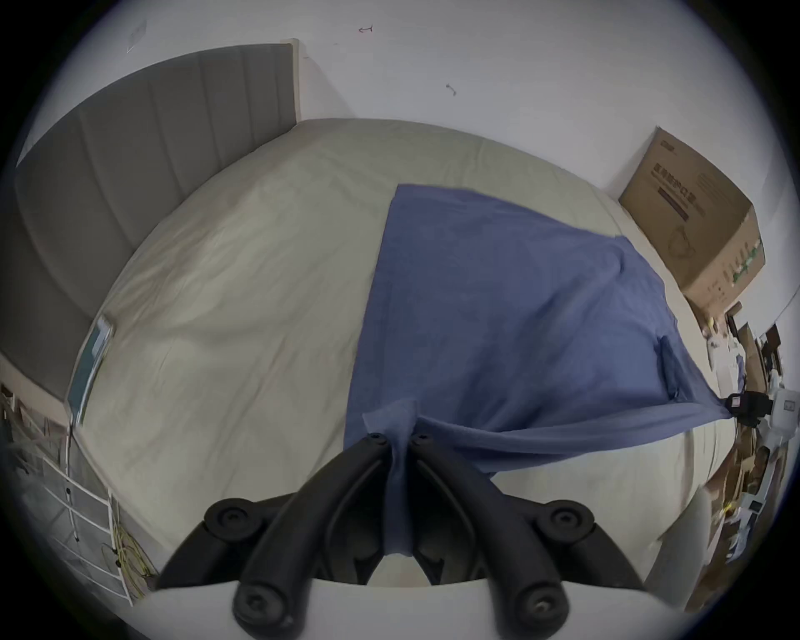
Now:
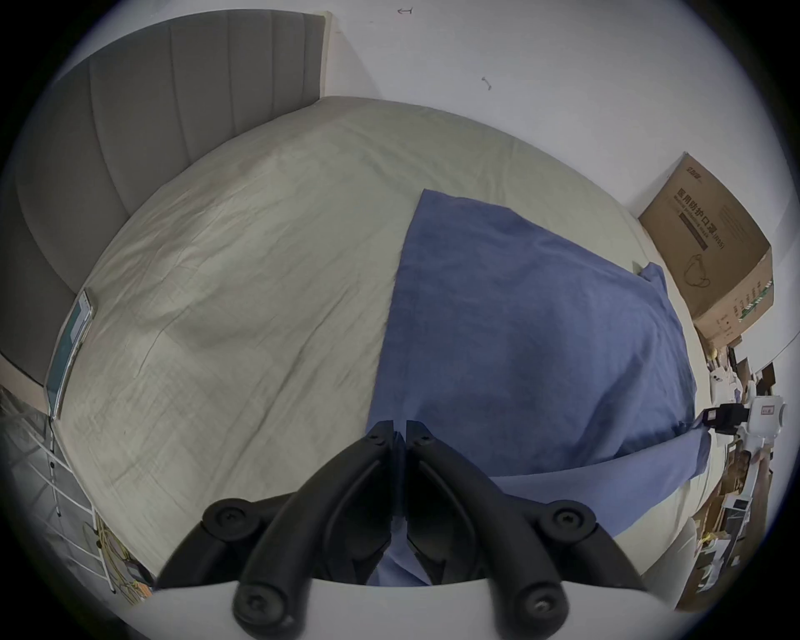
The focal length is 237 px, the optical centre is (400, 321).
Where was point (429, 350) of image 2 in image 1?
[386, 332]
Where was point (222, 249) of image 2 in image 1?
[221, 271]
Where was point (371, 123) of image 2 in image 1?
[343, 146]
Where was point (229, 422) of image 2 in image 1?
[232, 400]
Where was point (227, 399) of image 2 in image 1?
[231, 383]
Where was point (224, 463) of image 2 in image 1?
[228, 433]
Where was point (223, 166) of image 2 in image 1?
[214, 200]
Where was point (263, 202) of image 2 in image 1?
[251, 230]
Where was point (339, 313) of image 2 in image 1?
[315, 310]
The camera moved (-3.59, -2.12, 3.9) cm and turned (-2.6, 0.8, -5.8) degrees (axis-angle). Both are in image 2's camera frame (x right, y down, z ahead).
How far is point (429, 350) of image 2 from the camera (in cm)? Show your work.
In image 1: (386, 332)
Lens distortion: small
Without the rotation = (386, 332) rotated by (2.6, -0.8, 5.8) degrees = (382, 320)
Disparity in x = 382 - 429 = -47 px
Pixels from centre = 382 - 400 = -18 px
Depth = (focal length × move right - pixels from centre × move ahead) / disparity = (237 × (-3.59) - (-18) × 3.9) / (-47) = (-850.83 - (-70.2)) / (-47) = -780.63 / (-47) = 16.6 cm
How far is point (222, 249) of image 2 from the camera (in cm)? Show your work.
In image 1: (221, 271)
Lens distortion: too large to triangulate
Depth ≈ 18.0 cm
